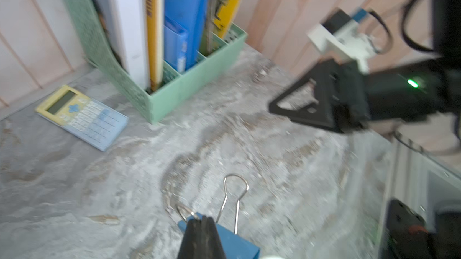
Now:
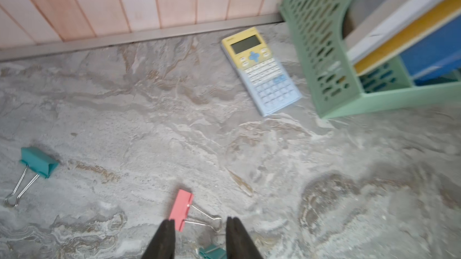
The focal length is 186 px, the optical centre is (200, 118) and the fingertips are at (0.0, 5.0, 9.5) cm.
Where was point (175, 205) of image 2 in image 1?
out of view
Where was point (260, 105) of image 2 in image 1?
[95, 144]
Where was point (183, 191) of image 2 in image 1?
out of view
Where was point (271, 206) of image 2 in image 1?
[139, 217]
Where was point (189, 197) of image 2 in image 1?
out of view
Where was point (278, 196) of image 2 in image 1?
[142, 205]
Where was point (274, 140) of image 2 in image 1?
[121, 163]
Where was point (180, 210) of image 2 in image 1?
out of view
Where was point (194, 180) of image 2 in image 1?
[55, 252]
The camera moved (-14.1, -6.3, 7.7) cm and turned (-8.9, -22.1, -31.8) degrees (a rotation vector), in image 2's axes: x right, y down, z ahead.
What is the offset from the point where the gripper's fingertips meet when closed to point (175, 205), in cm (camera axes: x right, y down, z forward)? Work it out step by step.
Same point in image 1: out of view, so can't triangulate
Estimated depth ≈ 27.1 cm
Right of the camera ≈ -3.6 cm
Down from the camera ≈ 11.7 cm
From the fingertips = (right, down, depth) - fingertips = (-3.6, 11.7, 27.1) - (0.0, 5.0, 9.5) = (-3.6, 6.7, 17.6) cm
Between the fingers? no
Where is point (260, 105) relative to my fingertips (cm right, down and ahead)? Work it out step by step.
Same point in image 1: (95, 144)
Lens distortion: small
Without the rotation = (95, 144) rotated by (8.9, 22.1, 31.8) degrees = (182, 80)
Disparity in x = 182 - 260 = -78 px
Pixels from centre = 182 - 200 = -18 px
Depth = (focal length * move right - pixels from centre * move ahead) / disparity = (186 * (-14.1) - (-18) * 7.7) / (-78) = (-2622.6 - (-138.6)) / (-78) = -2484 / (-78) = 31.8 cm
Right of the camera = (x - centre x) * depth / focal length = (260 - 200) * 31.8 / 186 = 10.3 cm
Down from the camera = (y - centre y) * depth / focal length = (105 - 118) * 31.8 / 186 = -2.2 cm
From the fingertips = (right, down, depth) - fingertips = (10.3, -2.2, 31.8) - (0.0, 5.0, 9.5) = (10.3, -7.2, 22.3) cm
Between the fingers? no
